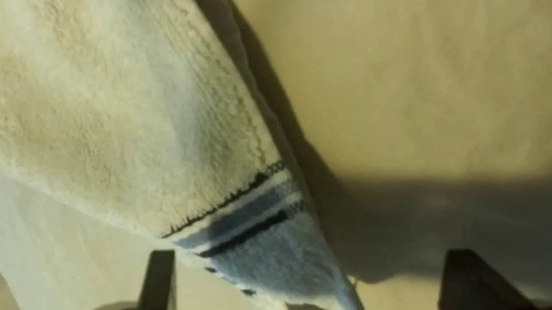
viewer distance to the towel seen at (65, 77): 199 mm
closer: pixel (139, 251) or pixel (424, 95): pixel (424, 95)
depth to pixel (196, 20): 175 mm
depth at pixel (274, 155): 179 mm
